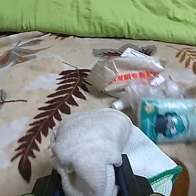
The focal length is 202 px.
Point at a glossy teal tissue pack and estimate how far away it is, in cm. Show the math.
Pixel: (169, 119)
Edges: (168, 143), (169, 97)
Span in the image = sqrt((169 - 168)^2 + (143 - 97)^2) = 46 px
Real span ≈ 5.6 cm
Distance from the camera = focal length * real span / span in the image = 202 * 5.6 / 46 = 24.6 cm
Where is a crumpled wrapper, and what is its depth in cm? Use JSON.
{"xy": [120, 77], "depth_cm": 27.8}
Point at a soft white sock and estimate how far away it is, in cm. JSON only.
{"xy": [94, 152], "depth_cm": 8.6}
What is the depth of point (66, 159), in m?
0.09
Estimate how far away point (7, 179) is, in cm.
18.9
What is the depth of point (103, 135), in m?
0.10
